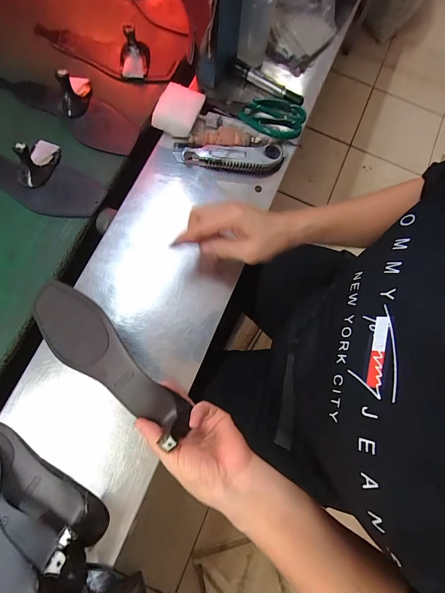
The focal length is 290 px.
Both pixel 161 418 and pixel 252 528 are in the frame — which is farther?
pixel 161 418

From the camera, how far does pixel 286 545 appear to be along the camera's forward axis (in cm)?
26.0

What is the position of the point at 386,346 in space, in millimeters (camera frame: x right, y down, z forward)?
(123, 38, 219)

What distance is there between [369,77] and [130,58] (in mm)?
1441

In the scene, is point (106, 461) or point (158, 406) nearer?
point (158, 406)

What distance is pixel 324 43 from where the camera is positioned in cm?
49.0

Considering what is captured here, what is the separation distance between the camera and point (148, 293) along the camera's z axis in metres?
0.392

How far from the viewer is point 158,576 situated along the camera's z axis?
3.183ft

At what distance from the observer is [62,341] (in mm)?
320

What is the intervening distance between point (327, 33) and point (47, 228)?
0.551 meters

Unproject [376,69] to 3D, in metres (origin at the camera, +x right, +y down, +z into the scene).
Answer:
(0.763, -1.126, 1.437)

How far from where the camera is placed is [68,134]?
465 millimetres

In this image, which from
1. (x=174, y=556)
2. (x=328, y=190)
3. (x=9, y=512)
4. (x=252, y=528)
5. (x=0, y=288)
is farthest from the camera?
(x=328, y=190)

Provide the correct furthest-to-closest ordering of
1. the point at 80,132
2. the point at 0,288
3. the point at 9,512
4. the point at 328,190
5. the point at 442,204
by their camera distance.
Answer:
the point at 328,190 → the point at 80,132 → the point at 0,288 → the point at 9,512 → the point at 442,204

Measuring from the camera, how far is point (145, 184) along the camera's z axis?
0.434 metres

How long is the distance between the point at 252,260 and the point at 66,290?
0.690ft

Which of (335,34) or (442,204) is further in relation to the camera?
(335,34)

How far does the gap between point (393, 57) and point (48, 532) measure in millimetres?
2154

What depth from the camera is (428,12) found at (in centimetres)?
143.7

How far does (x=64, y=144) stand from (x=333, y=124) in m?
1.457

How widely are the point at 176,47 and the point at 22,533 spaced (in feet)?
2.525

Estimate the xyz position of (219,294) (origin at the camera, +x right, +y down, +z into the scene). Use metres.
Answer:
(-0.004, -0.003, 0.408)

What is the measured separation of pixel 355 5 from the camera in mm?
520
